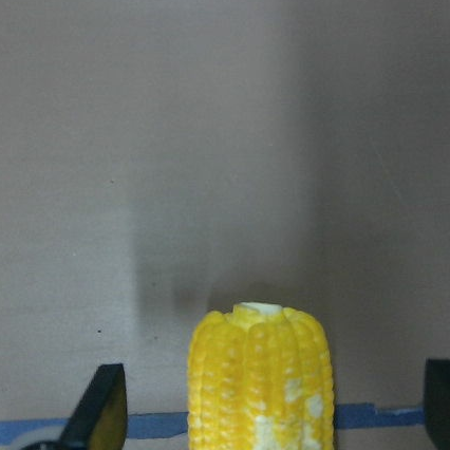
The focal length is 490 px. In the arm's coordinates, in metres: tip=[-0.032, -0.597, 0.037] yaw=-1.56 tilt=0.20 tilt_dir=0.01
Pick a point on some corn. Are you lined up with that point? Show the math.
Corn: pixel (259, 362)
Where the gripper would land: (271, 373)
Gap right in the picture ≈ -0.004 m
Gap up in the picture ≈ 0.005 m
Picture right, in the arm's axes = (cos(yaw), sin(yaw)) = (cos(-1.56), sin(-1.56)) = (0.011, -1.000)
Picture up, in the arm's axes = (-sin(yaw), cos(yaw)) = (1.000, 0.011)
Move = gap right · picture right + gap up · picture up = -0.004 · (0.011, -1.000) + 0.005 · (1.000, 0.011) = (0.005, 0.004) m
New position = tip + move = (-0.032, -0.597) + (0.005, 0.004) = (-0.027, -0.593) m
Distance to move = √(0.005² + 0.004²) = 0.006 m
Lined up (within 0.02 m)? 0.006 < 0.02, so yes
